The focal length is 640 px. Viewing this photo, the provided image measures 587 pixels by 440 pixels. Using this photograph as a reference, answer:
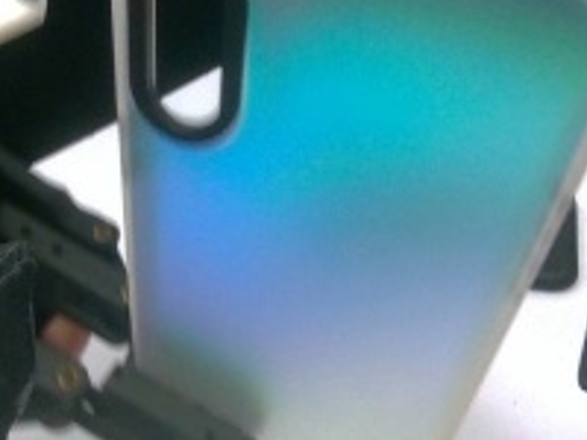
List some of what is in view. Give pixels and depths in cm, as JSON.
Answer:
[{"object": "case", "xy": [371, 227], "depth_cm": 12.0}]

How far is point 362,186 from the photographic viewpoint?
0.12 meters

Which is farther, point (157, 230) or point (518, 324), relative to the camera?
point (518, 324)

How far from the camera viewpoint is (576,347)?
31.3cm

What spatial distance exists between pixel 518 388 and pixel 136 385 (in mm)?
208

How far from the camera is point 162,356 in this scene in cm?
15.7

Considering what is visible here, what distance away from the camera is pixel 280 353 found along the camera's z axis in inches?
5.57

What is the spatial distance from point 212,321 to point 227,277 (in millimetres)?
13

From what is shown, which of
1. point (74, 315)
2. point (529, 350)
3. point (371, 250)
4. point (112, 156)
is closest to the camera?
point (371, 250)

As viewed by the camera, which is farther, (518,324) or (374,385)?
(518,324)

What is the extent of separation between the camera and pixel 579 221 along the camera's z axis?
377 millimetres

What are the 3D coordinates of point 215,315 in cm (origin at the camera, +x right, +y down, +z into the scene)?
(-1.7, 2.1, 14.0)

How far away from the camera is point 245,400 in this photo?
15.4 cm

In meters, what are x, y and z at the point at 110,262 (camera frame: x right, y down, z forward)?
(-0.054, 0.012, 0.184)

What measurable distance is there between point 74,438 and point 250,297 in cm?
22.4

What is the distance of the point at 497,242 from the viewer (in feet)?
0.39

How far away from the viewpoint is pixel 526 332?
32.4 centimetres
